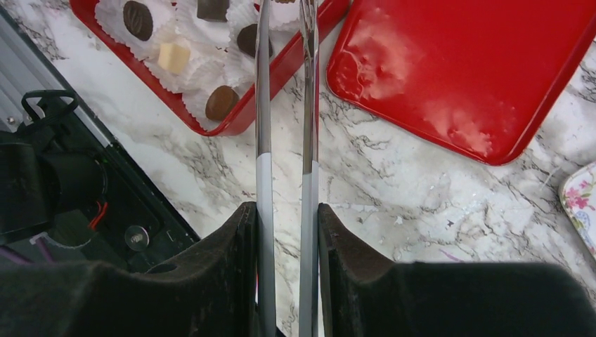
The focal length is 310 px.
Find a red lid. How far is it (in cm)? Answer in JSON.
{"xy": [458, 67], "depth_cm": 26.4}
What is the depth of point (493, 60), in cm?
25.9
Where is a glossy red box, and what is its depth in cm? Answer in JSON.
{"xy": [286, 63], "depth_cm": 25.2}
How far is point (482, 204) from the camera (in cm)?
27.9
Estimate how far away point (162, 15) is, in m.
0.294
